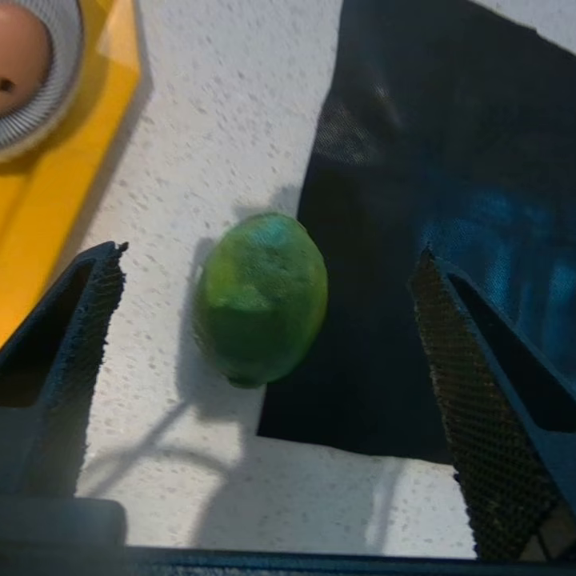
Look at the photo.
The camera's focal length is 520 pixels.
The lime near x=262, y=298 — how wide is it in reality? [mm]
68 millimetres or so.
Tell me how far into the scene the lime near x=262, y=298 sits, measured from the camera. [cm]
Somewhere near 21.0 centimetres.
